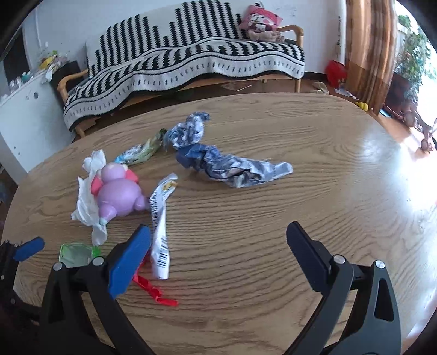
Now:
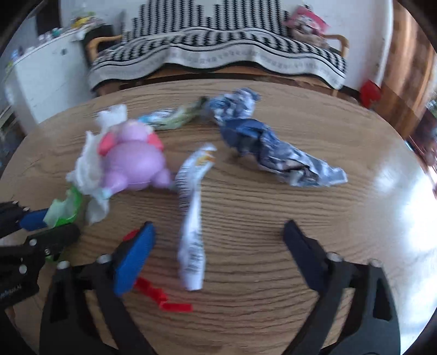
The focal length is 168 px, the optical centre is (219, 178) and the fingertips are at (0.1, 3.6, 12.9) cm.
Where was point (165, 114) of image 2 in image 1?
[135, 150]
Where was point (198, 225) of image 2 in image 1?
[165, 232]
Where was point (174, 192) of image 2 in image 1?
[150, 211]
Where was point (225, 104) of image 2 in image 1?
[179, 133]
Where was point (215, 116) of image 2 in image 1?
[174, 144]
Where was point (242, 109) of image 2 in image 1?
[193, 134]
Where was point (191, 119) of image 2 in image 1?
[156, 150]
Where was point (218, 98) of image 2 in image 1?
[173, 128]
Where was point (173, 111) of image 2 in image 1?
[141, 146]
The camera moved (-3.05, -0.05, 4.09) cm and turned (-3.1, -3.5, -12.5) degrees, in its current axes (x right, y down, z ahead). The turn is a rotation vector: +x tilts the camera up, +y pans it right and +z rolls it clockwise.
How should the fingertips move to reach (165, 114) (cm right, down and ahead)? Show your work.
Same point in image 1: (135, 150)
Lens distortion: too large to triangulate
Depth by eye ≈ 17.4 cm
Right of the camera ≈ -6.2 cm
Down from the camera ≈ -7.4 cm
From the fingertips = (right, down, depth) − fingertips = (-6.2, -7.4, 17.4) − (0.1, 3.6, 12.9) = (-6.3, -11.0, 4.5) cm
Would closing now pinch that exact spot? no
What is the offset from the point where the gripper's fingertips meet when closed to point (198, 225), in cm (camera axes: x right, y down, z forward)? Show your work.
Same point in image 1: (165, 232)
Lens distortion: too large to triangulate
Depth by eye ≈ 10.0 cm
Right of the camera = (x − centre x) × depth / focal length = (198 − 219) × 10.0 / 168 = -1.2 cm
Down from the camera = (y − centre y) × depth / focal length = (225 − 178) × 10.0 / 168 = 2.8 cm
From the fingertips = (right, down, depth) − fingertips = (-1.2, 2.8, 10.0) − (0.1, 3.6, 12.9) = (-1.3, -0.8, -2.9) cm
Would closing now pinch that exact spot? maybe
